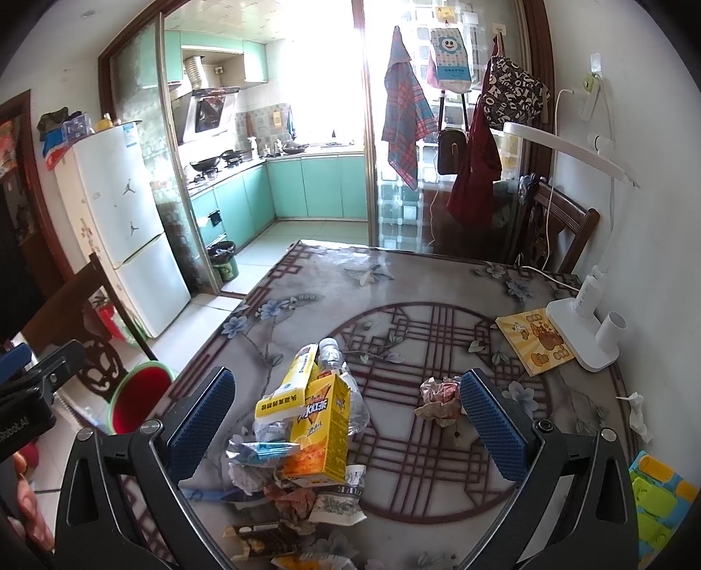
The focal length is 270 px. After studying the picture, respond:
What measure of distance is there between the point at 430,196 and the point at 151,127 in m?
1.819

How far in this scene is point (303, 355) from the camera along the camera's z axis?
1.271 feet

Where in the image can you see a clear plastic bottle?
(333, 355)

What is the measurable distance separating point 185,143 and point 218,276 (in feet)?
4.624

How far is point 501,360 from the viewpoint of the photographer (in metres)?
0.413

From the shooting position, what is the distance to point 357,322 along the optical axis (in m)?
0.531

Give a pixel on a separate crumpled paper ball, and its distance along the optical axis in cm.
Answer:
[440,395], 32.3 cm

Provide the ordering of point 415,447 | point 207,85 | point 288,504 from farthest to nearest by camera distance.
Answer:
1. point 207,85
2. point 415,447
3. point 288,504

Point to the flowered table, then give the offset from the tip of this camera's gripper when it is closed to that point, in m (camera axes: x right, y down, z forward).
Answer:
(438, 281), offset (0.222, -0.052, 0.489)

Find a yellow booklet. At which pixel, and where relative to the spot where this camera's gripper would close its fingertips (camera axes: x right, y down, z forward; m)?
(537, 344), offset (0.370, 0.074, 0.287)

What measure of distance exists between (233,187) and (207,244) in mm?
619

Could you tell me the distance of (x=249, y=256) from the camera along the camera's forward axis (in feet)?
7.899

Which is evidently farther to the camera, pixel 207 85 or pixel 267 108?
pixel 267 108

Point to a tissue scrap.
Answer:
[635,412]

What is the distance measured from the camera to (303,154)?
2.495 m

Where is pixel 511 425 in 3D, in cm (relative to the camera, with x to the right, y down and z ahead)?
(5.5, 4.6, 6.8)

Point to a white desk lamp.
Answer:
(583, 333)

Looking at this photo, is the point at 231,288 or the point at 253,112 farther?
the point at 253,112

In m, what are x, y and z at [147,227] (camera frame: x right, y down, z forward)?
(-1.313, -0.397, 1.399)

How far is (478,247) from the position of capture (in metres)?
1.124

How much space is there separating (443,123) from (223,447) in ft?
3.897

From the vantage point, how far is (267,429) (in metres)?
0.297

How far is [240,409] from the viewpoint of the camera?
1.247ft
